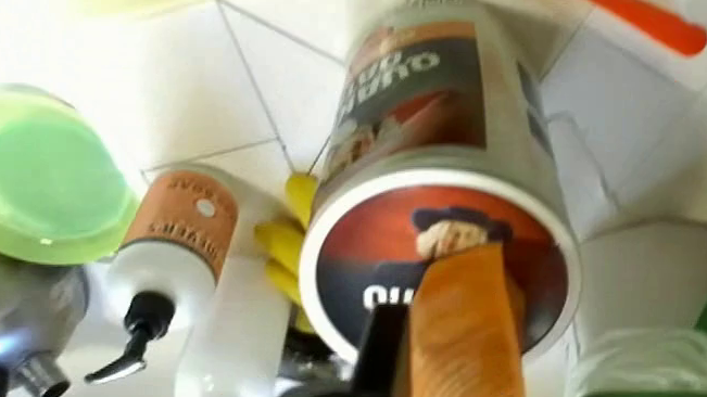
| point x=46, y=240 z-depth | 81.8 cm. |
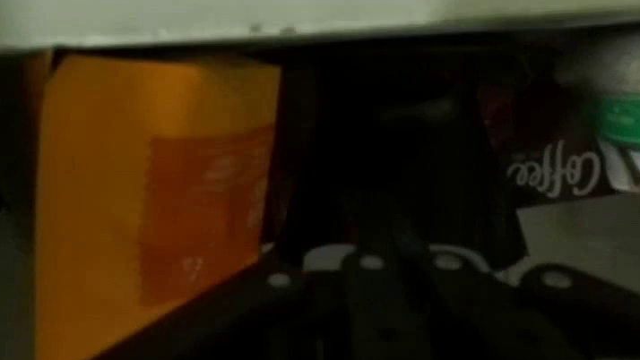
| point x=369, y=325 z-depth | 10.1 cm. |
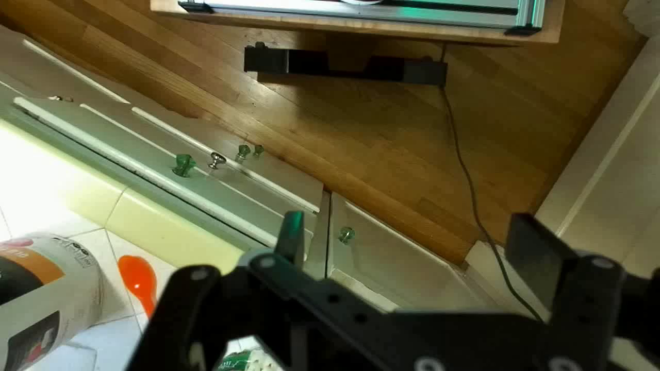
| point x=50, y=305 z-depth | 36.3 cm. |
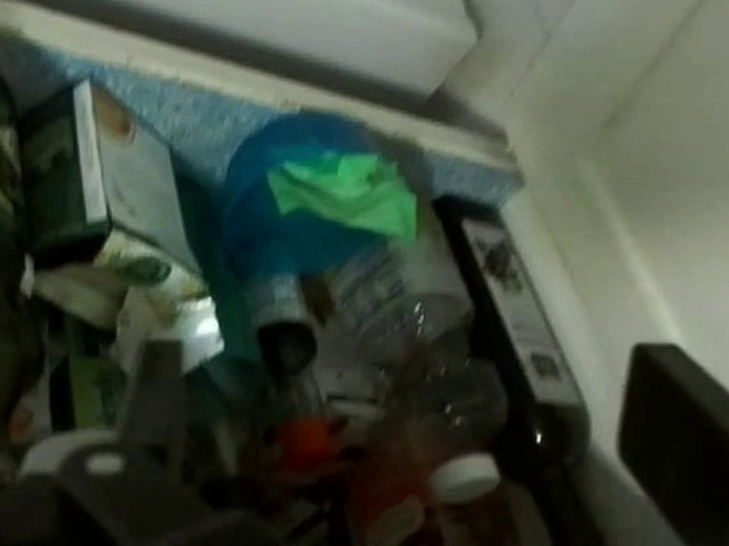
| point x=527, y=185 z-depth | 81.1 cm. |
